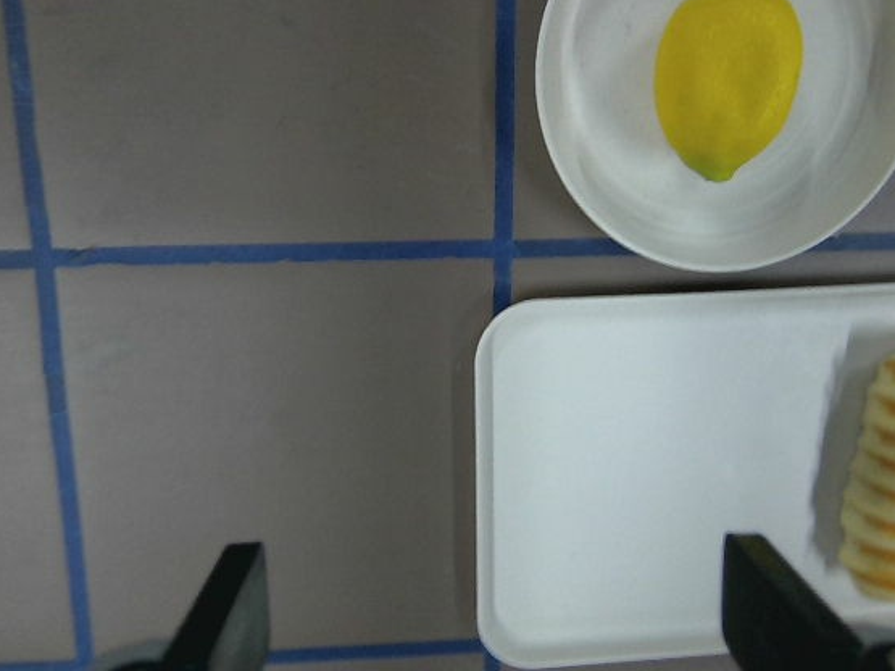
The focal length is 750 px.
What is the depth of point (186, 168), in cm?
38.0
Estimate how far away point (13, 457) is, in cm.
40.6
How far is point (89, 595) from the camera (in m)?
0.427
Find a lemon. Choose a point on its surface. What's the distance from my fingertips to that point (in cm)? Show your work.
Where the fingertips would meet: pixel (489, 554), depth ≈ 16.0 cm
Lemon: pixel (729, 57), depth ≈ 33.0 cm
Forward = object depth - fingertip depth = 33.0 - 16.0 = 17.0 cm
Right of the fingertips ≈ 11.8 cm
Down from the fingertips ≈ -15.7 cm
Distance = √(forward² + right² + down²) = √(17.0² + 11.8² + (-15.7)²) = 26.0 cm
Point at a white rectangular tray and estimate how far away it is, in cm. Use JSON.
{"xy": [650, 425], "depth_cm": 42.6}
